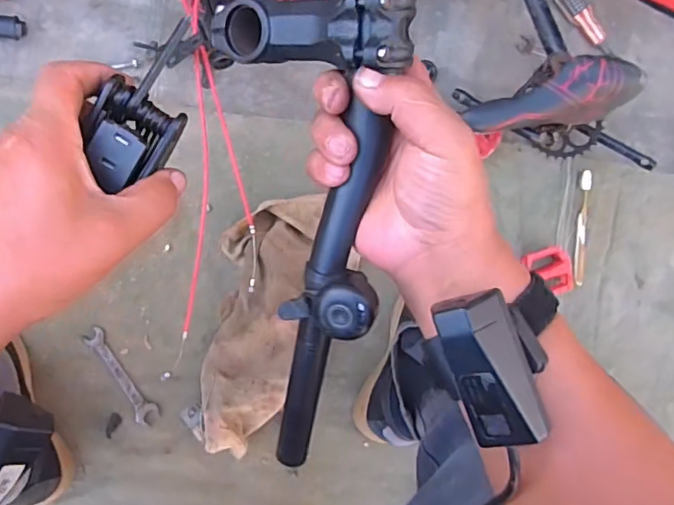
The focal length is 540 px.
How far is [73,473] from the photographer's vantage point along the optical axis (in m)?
0.706

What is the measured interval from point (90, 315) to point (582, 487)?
0.619 metres

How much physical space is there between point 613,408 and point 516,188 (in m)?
0.576

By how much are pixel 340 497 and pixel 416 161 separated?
2.162ft

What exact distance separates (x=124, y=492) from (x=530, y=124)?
0.721 m

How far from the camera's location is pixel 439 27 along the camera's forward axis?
0.819 metres

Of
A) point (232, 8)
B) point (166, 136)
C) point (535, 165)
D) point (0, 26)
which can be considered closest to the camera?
point (166, 136)

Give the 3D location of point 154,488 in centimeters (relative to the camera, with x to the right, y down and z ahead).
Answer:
(-24.3, 30.9, 70.9)

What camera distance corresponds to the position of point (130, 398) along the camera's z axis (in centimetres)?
71.6

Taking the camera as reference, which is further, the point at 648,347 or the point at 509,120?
the point at 648,347

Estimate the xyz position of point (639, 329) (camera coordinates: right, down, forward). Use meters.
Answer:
(0.481, 0.121, 0.931)

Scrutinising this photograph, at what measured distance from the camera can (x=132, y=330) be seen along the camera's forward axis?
722 millimetres

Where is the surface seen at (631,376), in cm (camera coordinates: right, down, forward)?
(46.1, 19.4, 92.2)

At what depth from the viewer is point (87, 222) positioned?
0.783 feet

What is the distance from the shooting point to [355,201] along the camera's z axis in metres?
0.310

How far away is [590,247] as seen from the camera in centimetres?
90.2

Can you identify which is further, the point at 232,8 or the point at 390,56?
the point at 232,8

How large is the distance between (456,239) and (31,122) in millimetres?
214

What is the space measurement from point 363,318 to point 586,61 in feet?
1.828

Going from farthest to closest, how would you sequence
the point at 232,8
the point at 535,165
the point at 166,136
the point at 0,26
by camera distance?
1. the point at 535,165
2. the point at 0,26
3. the point at 232,8
4. the point at 166,136

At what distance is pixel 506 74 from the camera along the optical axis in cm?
86.4

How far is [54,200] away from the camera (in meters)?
0.232

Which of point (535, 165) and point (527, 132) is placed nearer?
point (527, 132)
